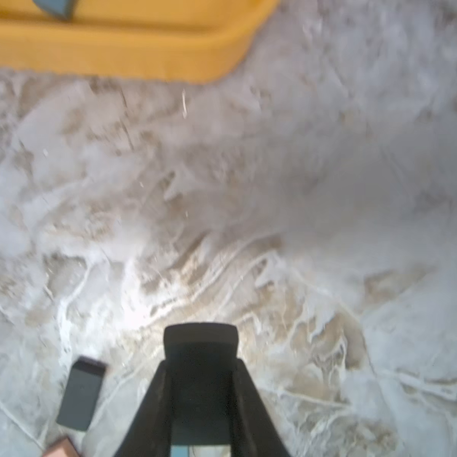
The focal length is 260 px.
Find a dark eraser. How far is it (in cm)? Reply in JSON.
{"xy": [89, 370], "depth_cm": 19.5}
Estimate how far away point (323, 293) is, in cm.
19.8
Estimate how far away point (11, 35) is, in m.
0.126
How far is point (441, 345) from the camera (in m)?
0.199
